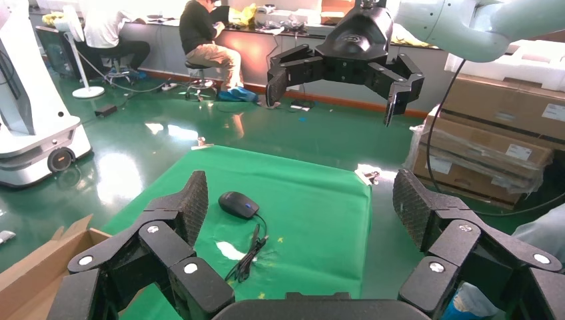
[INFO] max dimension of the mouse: 97 mm
